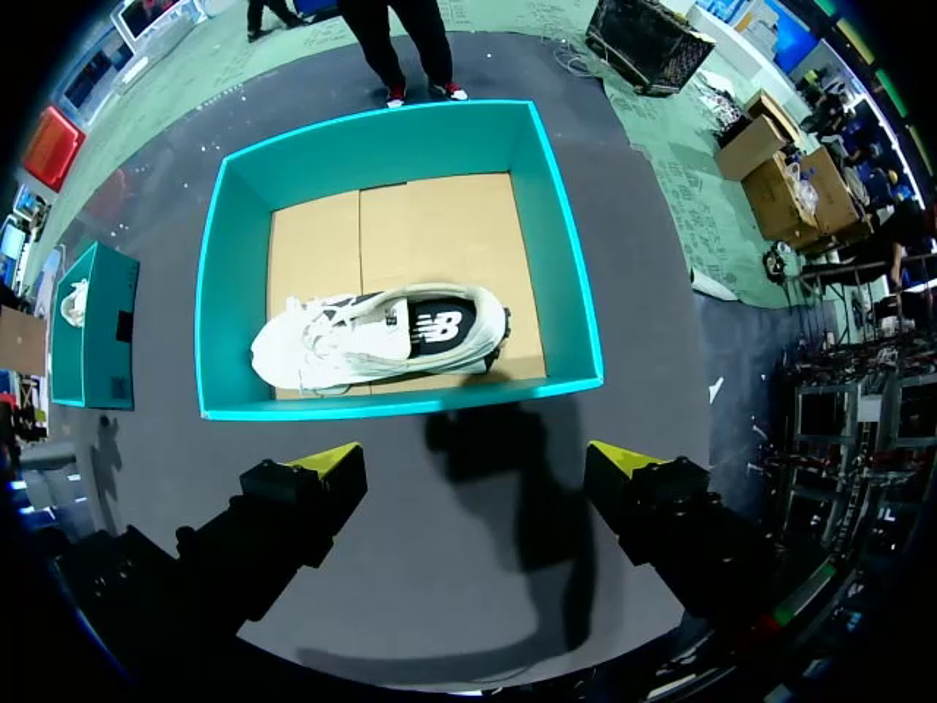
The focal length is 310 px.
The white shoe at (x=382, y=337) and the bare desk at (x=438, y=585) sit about 344 mm from each other.
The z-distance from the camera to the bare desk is 322 mm.
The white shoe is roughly 79 mm across.
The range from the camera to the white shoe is 271 mm.
